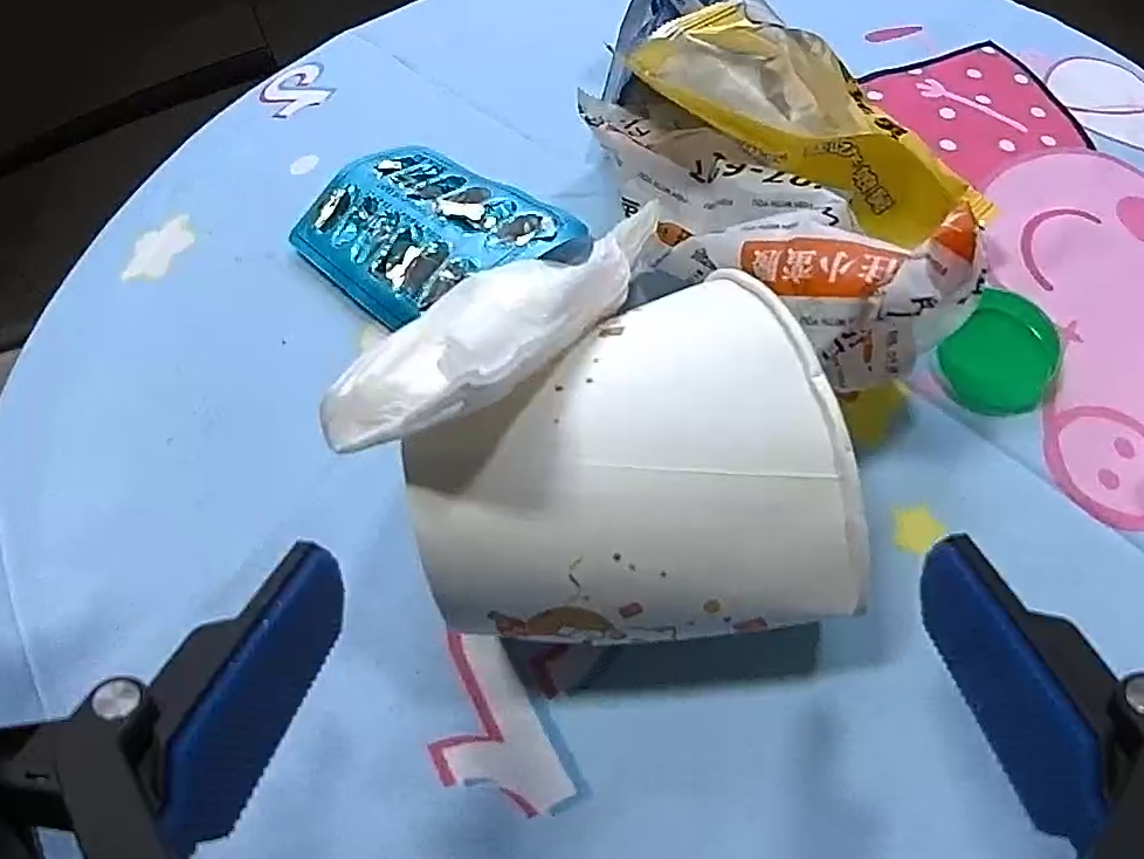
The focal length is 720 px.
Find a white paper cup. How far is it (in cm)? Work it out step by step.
Position in the image: (668, 483)
Edge pixels: (411, 510), (846, 431)
Apparent span = √((846 - 411)² + (510 - 431)²) = 442 px
Actual span ≈ 8.2 cm
Depth = focal length × actual span / apparent span = 720 × 8.2 / 442 = 13.4 cm
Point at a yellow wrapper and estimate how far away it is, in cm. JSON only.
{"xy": [772, 88], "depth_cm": 21.0}
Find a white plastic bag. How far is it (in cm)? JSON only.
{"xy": [500, 325], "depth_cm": 12.9}
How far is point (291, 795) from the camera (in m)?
0.13
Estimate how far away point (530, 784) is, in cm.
13.3
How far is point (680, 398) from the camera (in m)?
0.13
